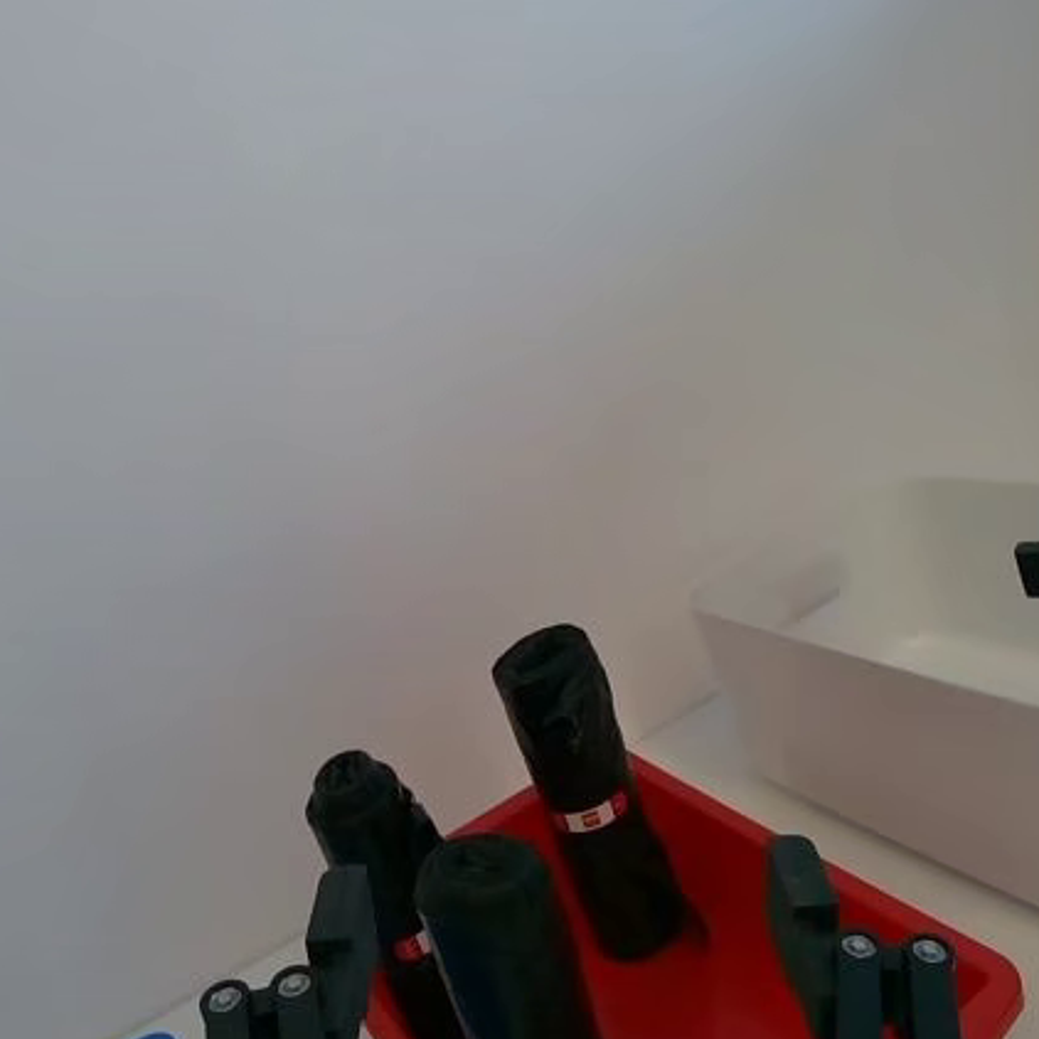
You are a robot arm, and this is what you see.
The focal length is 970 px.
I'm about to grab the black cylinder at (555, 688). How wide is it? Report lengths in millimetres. approximately 38 millimetres
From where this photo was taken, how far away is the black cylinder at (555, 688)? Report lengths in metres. approximately 0.394 metres
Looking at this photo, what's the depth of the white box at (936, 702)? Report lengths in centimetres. approximately 39.9 centimetres
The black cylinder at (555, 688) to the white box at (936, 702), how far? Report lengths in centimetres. approximately 15.8 centimetres
